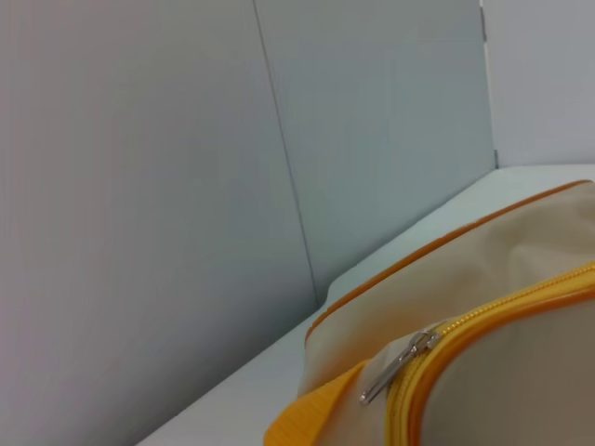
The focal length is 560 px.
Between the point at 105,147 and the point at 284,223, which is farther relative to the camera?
the point at 284,223

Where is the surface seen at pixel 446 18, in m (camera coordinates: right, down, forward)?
(0.169, -0.226, 0.621)

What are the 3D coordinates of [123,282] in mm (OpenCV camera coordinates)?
(-113, 38, 383)

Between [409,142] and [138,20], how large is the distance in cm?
32.9

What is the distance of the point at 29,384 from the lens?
0.347 meters

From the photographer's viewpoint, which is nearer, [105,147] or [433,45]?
[105,147]

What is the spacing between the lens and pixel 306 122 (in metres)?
0.494

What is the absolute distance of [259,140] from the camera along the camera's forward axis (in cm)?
45.8

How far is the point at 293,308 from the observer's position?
0.509 m

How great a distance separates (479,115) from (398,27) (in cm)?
19.5

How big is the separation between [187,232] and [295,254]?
12.0 cm

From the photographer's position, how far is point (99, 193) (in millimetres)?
365

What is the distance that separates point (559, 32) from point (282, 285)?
435mm

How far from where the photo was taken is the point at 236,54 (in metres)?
0.432

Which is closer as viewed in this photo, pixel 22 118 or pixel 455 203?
pixel 22 118

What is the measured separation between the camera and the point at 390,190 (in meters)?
0.593

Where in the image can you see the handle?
[312,418]

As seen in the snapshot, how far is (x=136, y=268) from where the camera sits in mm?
389
